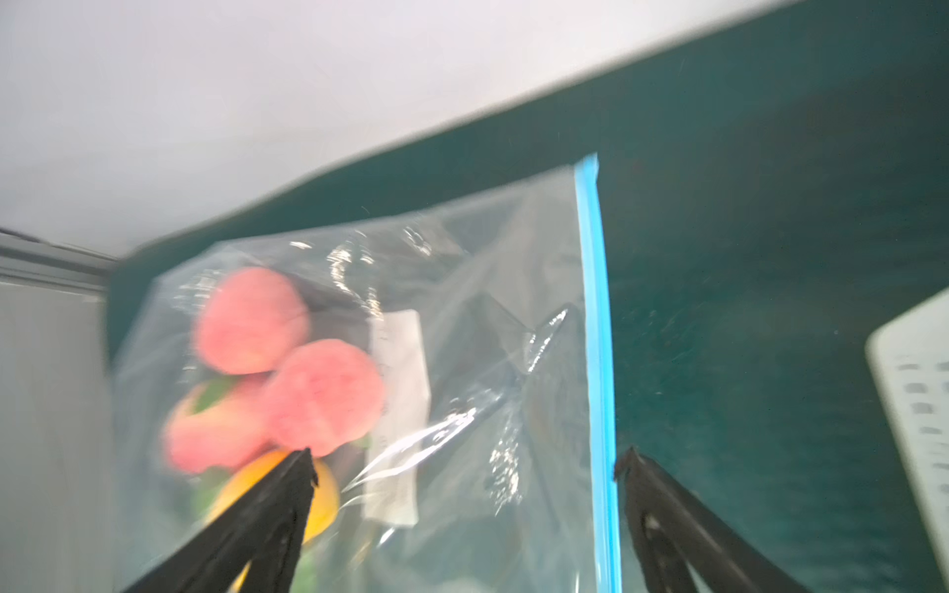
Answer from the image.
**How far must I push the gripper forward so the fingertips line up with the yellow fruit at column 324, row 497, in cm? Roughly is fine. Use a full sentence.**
Moving straight along its axis, the tool tip reaches the level of the yellow fruit at column 324, row 497 after 9 cm.

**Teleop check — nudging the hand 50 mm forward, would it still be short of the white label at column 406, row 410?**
yes

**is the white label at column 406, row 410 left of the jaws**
yes

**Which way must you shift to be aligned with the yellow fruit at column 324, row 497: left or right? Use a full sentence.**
To bring the tool in line with the yellow fruit at column 324, row 497, nudge it left.

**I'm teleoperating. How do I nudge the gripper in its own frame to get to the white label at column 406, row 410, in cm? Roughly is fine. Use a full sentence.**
The TCP reaches the white label at column 406, row 410 after a tool-frame translation of 5 cm to the left, 10 cm down and 12 cm forward.

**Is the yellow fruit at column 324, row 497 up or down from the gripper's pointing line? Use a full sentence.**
In the gripper's frame, the vertical direction toward the yellow fruit at column 324, row 497 is down.

